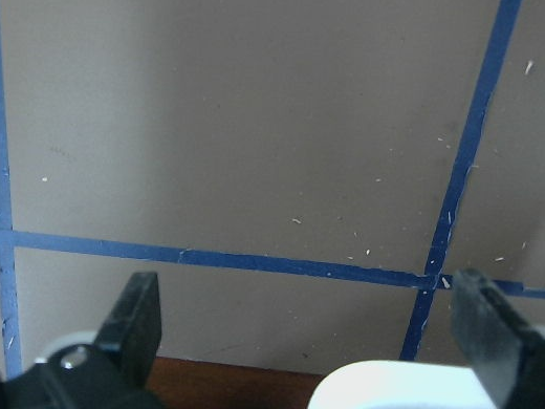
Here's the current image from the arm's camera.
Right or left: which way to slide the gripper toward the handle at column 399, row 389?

Right.

